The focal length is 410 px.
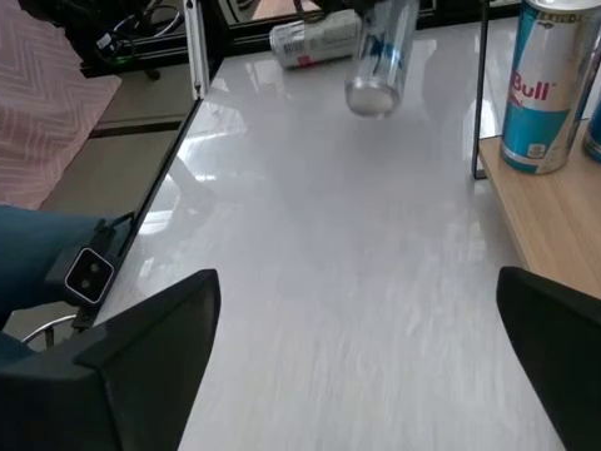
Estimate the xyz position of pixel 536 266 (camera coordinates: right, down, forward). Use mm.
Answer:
(163, 28, 273)

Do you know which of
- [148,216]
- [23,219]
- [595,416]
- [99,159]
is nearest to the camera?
[595,416]

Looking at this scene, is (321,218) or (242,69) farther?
(242,69)

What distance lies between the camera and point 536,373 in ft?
0.295

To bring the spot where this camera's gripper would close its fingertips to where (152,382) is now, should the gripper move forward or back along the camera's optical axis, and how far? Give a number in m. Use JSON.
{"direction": "back", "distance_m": 0.035}

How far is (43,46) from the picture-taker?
2.041m

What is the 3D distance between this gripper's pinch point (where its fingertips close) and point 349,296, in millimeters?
245

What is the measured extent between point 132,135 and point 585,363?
222.5 centimetres

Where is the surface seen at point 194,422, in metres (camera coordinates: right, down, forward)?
(-0.081, 0.152, 0.318)

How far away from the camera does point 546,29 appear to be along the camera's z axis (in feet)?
0.757

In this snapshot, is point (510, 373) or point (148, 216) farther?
point (148, 216)

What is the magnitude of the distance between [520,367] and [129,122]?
223.1 cm

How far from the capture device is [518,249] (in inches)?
11.36

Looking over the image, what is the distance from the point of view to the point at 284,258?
1.287 feet

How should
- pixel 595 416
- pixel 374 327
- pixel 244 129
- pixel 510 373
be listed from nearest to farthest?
1. pixel 595 416
2. pixel 510 373
3. pixel 374 327
4. pixel 244 129

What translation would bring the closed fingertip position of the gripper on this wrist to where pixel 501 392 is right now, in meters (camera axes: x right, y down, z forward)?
(0.122, 0.096, 0.163)

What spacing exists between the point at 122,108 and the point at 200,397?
2273 millimetres

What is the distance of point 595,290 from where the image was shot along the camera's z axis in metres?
0.252

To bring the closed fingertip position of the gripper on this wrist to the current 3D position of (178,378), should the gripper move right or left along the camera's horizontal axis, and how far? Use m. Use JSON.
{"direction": "left", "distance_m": 0.040}

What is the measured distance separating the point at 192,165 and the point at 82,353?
18.70 inches

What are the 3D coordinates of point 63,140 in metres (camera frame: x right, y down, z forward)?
(-1.191, -0.425, 2.099)

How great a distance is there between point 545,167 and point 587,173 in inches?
1.29

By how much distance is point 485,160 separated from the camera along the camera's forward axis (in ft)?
1.129

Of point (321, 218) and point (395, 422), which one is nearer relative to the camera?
point (395, 422)

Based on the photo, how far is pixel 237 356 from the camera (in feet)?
1.126

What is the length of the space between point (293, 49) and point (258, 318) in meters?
0.382

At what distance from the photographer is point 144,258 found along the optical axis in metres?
0.441
